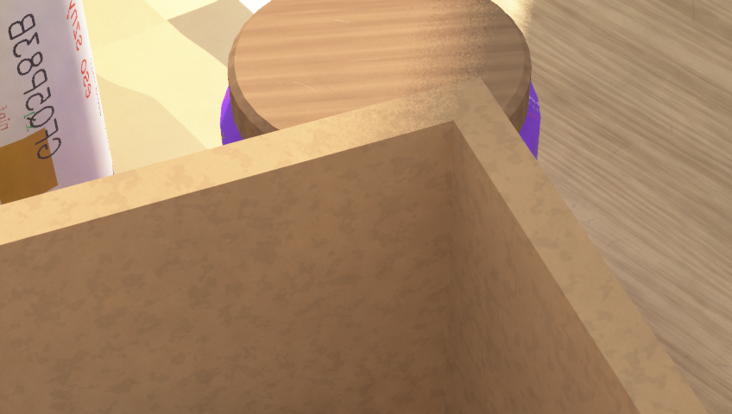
Seen from the camera, pixel (636, 324) lies at a depth of 282 millimeters.
Of pixel (411, 166) and pixel (250, 6), the one in front from the camera's view is pixel (411, 166).
From where the picture was taken, pixel (133, 159) is about 563 millimeters away.
The camera's distance to pixel (475, 228) comes out to 329 millimeters.
The picture puts pixel (336, 348) at a depth of 361 millimeters.
